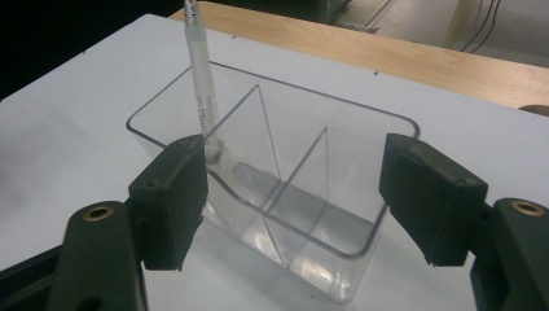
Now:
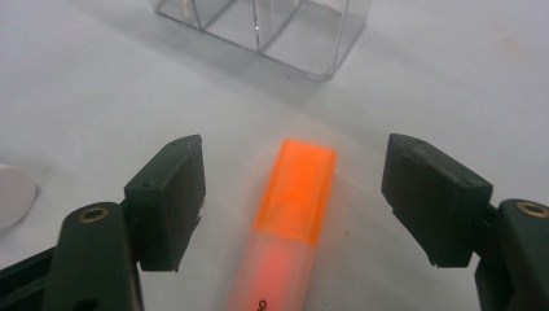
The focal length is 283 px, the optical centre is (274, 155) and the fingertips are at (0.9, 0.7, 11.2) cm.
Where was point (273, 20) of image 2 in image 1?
[300, 229]
